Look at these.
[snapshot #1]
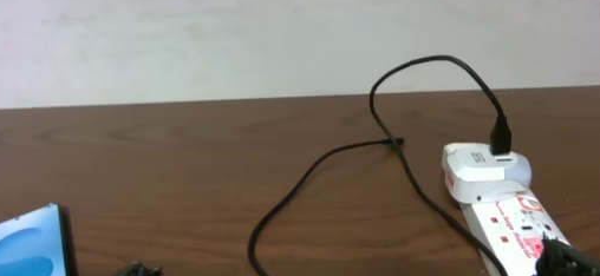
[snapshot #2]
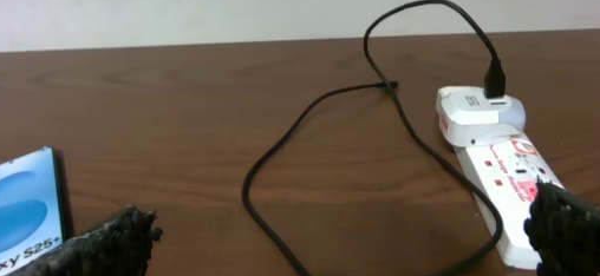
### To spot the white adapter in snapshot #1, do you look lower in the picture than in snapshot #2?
yes

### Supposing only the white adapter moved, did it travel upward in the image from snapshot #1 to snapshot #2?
yes

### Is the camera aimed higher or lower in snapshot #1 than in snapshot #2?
higher

